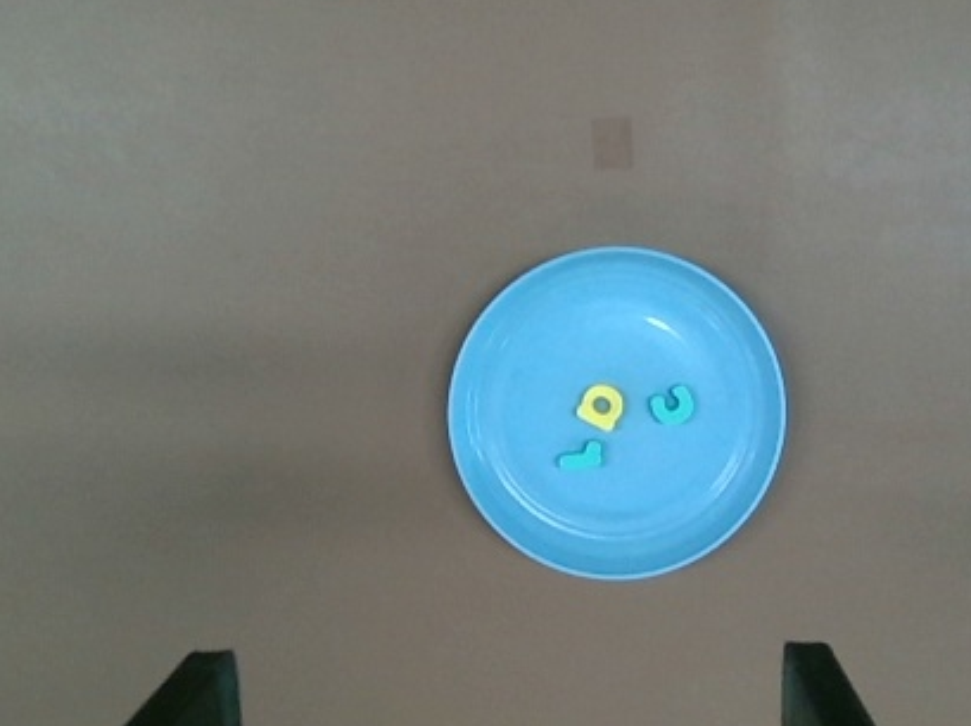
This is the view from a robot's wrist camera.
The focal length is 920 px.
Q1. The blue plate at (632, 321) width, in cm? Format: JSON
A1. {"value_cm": 19.7}

